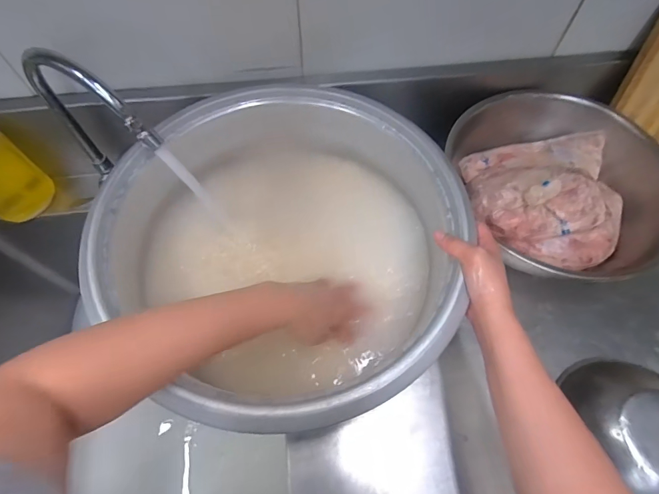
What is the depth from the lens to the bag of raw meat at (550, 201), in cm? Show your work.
Edge pixels: (470, 201), (622, 201)
True span across the line of sight ≈ 22.5 cm
Apparent span = 622 - 470 = 152 px
Focal length ≈ 380 px
Depth = focal length * true span / apparent span = 380 * 22.5 / 152 = 56.2 cm
